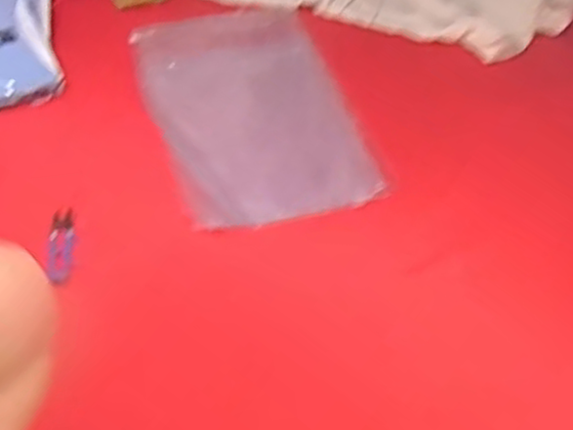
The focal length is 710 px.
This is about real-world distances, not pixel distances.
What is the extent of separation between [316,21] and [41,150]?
1.461 ft

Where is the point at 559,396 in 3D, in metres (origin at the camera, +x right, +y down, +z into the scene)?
(0.269, 0.179, 0.690)

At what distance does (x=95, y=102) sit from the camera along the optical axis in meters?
0.897

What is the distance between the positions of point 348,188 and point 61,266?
32.8cm

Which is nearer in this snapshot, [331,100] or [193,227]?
[193,227]

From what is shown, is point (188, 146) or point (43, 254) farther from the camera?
point (188, 146)

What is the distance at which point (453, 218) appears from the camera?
776 mm

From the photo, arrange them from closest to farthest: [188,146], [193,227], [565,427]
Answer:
[565,427] < [193,227] < [188,146]

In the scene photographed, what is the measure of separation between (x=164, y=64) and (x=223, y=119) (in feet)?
0.477

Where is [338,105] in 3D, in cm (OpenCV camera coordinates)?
(6.5, -13.8, 90.5)

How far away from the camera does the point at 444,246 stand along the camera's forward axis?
29.65 inches

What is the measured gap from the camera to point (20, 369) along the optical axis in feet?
0.949

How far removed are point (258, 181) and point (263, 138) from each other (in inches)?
2.78

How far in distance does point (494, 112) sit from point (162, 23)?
0.483 metres

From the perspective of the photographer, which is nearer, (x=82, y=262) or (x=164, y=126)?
(x=82, y=262)

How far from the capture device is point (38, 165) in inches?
32.07

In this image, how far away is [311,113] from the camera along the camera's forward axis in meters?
0.892

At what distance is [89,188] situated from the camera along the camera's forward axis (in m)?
0.792

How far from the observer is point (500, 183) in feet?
2.683

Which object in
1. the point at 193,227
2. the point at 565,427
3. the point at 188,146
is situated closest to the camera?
the point at 565,427

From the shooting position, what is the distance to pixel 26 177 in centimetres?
80.5

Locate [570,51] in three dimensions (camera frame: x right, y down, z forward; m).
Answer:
(0.409, -0.234, 1.045)

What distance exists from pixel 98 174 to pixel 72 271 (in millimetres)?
135
